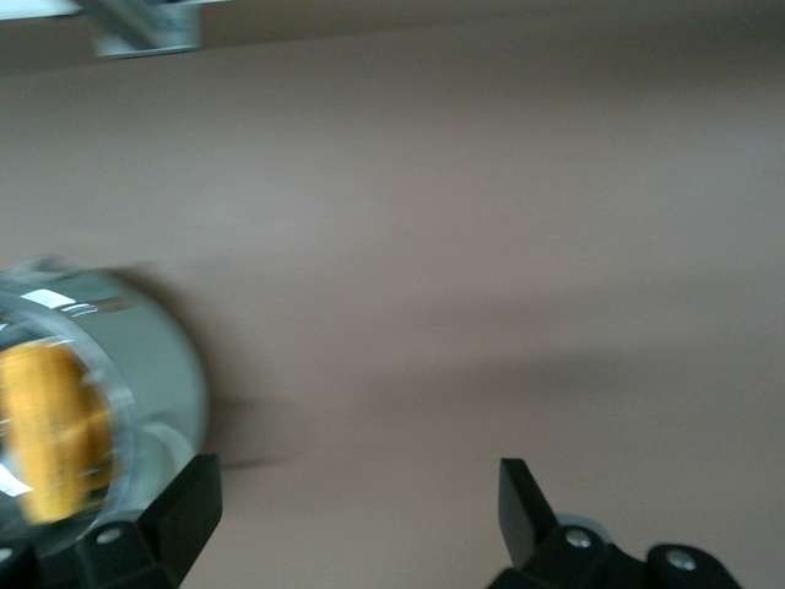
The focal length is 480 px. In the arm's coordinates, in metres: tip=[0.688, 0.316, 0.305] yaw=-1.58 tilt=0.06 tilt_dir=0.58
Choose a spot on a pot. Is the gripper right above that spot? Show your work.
Pot: pixel (147, 368)
Going straight down, the gripper lands at: (392, 336)
Gap right in the image ~ -0.192 m
Gap up in the image ~ -0.009 m
Image right, in the arm's axes = (cos(yaw), sin(yaw)) = (cos(-1.58), sin(-1.58)) = (-0.009, -1.000)
Image up, in the arm's axes = (-sin(yaw), cos(yaw)) = (1.000, -0.009)
Move = gap right * image right + gap up * image up = -0.192 * (-0.009, -1.000) + (-0.009) * (1.000, -0.009) = (-0.007, 0.192) m
New position = tip + move = (0.688, 0.316) + (-0.007, 0.192) = (0.681, 0.508) m
Length of the move = sqrt((-0.007)**2 + 0.192**2) = 0.192 m
Lined up (within 0.02 m)? 0.192 >= 0.02, so no
